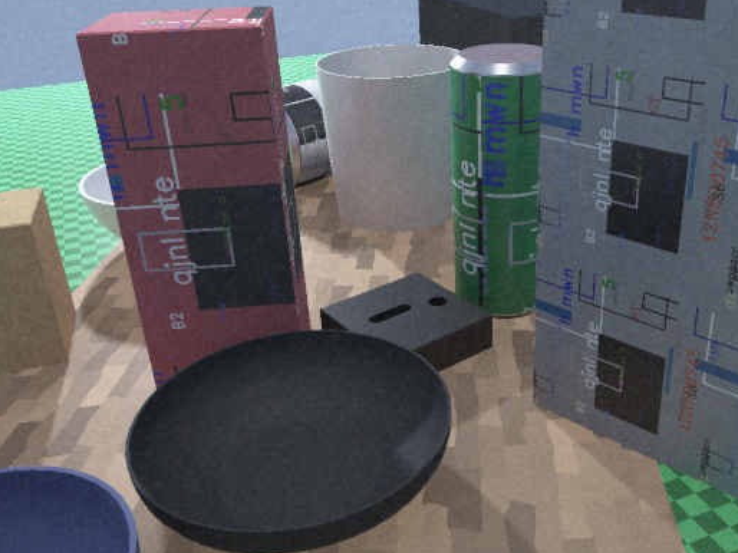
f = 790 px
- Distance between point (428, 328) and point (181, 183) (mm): 130
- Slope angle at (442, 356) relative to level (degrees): 90
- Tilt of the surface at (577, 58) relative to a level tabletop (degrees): 90
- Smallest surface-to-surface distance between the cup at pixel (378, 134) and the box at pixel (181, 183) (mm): 117
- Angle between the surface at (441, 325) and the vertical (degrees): 90
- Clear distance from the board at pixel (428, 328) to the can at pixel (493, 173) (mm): 11
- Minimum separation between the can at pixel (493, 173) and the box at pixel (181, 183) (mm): 80
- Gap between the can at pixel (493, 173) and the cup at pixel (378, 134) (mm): 73
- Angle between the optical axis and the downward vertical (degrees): 63
